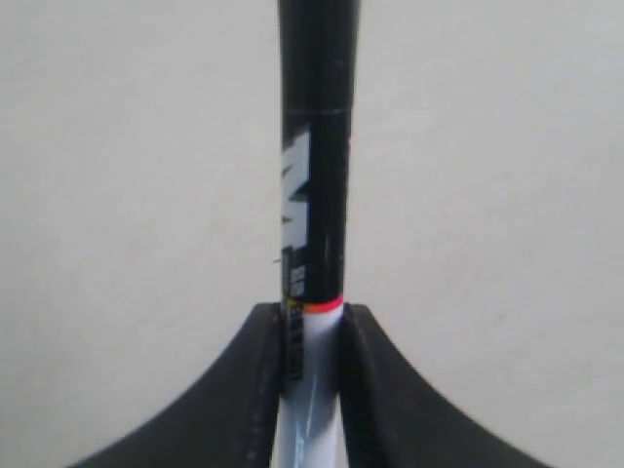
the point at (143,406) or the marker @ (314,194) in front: The marker @ (314,194).
